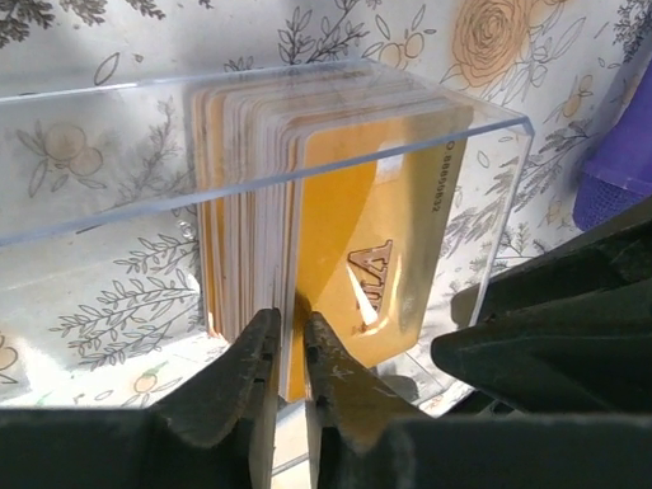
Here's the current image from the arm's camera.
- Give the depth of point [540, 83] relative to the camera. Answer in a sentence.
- The distance from the camera to point [540, 83] comes out to 23.6 cm.
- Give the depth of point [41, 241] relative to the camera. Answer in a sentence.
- The distance from the camera to point [41, 241] comes out to 14.3 cm.
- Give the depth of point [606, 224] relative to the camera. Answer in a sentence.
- The distance from the camera to point [606, 224] comes out to 14.9 cm.
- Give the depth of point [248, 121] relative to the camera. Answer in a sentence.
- The distance from the camera to point [248, 121] comes out to 13.5 cm.
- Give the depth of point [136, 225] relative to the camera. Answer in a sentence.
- The distance from the camera to point [136, 225] comes out to 15.7 cm.
